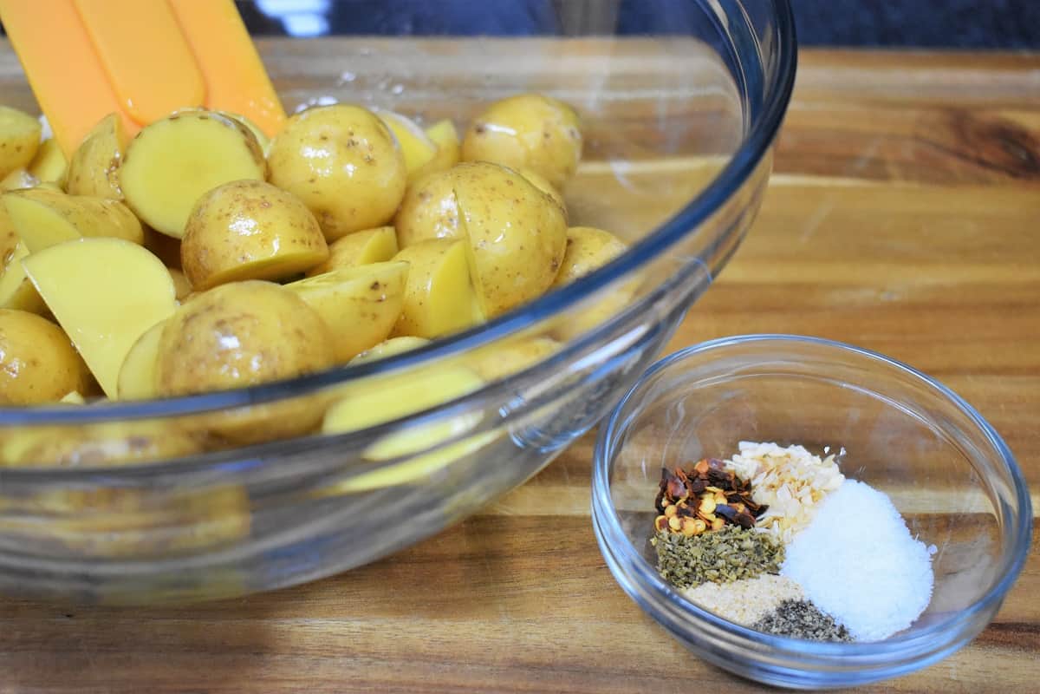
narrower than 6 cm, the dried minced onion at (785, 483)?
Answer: Yes.
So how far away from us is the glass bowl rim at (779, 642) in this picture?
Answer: Approximately 32.4 cm.
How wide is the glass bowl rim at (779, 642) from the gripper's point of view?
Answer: Approximately 9.9 cm.
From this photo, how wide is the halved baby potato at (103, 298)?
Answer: Approximately 2.8 cm.
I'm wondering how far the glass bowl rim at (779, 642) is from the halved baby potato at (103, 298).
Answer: Approximately 17.0 cm.
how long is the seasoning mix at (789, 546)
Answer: Approximately 7.0 cm.
